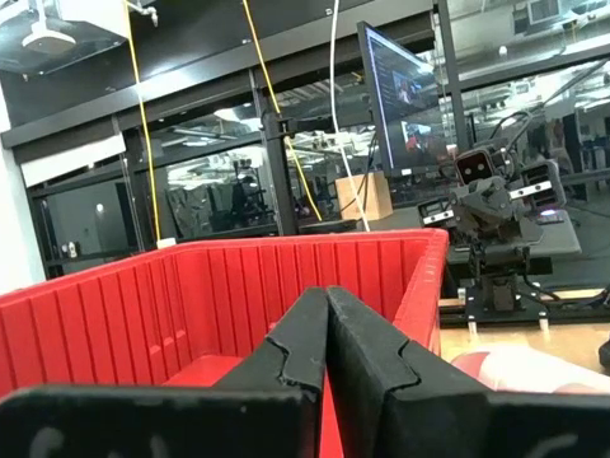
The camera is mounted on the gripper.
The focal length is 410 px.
camera to the point at (522, 108) longer than camera to the point at (150, 311)? Format: JSON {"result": true}
Distance from the point at (522, 108) to the point at (151, 176) in feet? Format: JSON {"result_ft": 10.9}
Q: distance between the point at (150, 311) and the point at (564, 266) in feet? Format: JSON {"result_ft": 2.8}
I wonder if the point at (564, 266) is further away from the camera than the point at (151, 176). Format: JSON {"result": false}
So how far away from us is the point at (88, 145) in this picture in feet? Format: JSON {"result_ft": 13.1}
Of the point at (42, 118) and the point at (538, 130), is the latter farther from the camera? Format: JSON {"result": false}
Estimate the real-world distance between the point at (88, 145) and the point at (538, 130). In feet, please. Format: JSON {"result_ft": 13.4}
